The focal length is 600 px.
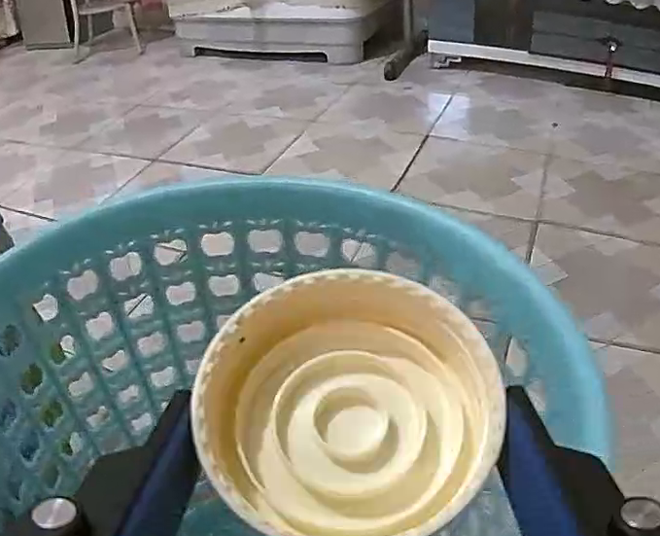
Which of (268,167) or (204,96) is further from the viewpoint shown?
(204,96)

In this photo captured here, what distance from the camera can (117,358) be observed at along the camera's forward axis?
0.992 ft

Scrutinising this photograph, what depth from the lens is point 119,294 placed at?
0.925ft

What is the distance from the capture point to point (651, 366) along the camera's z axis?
2.671ft

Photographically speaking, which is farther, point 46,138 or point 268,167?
point 46,138

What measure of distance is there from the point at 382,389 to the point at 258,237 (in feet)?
0.595

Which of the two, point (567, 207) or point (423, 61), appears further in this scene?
point (423, 61)

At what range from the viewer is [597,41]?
160.2cm

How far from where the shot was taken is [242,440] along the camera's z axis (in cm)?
11.9

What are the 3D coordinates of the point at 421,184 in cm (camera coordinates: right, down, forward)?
(19.6, -17.9, 126.8)

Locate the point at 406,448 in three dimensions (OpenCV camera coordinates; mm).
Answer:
(15, 37, 117)

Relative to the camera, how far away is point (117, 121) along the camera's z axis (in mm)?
1676

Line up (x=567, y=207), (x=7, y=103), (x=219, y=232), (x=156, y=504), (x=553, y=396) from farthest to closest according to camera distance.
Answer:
(x=7, y=103), (x=567, y=207), (x=219, y=232), (x=553, y=396), (x=156, y=504)

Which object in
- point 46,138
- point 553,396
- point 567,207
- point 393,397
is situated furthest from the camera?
point 46,138

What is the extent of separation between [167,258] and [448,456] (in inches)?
8.40

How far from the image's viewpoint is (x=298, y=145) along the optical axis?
1456mm

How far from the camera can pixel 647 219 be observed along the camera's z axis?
3.666ft

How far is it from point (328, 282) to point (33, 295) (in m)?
0.178

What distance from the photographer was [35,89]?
2028 millimetres

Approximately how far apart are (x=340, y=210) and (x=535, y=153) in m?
1.220

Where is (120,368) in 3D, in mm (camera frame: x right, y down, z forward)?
(-112, 54, 305)

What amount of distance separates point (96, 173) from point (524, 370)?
139.3 cm
